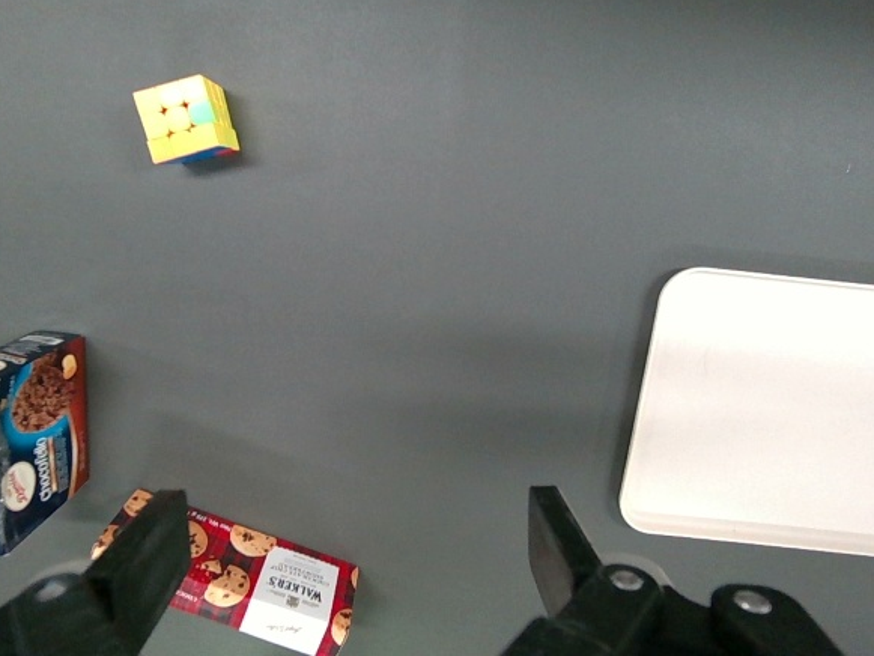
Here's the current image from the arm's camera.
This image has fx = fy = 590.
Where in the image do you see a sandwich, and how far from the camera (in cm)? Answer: Not visible
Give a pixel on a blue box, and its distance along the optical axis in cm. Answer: (15, 443), 48.5 cm
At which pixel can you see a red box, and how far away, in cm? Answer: (254, 577), 53.6 cm
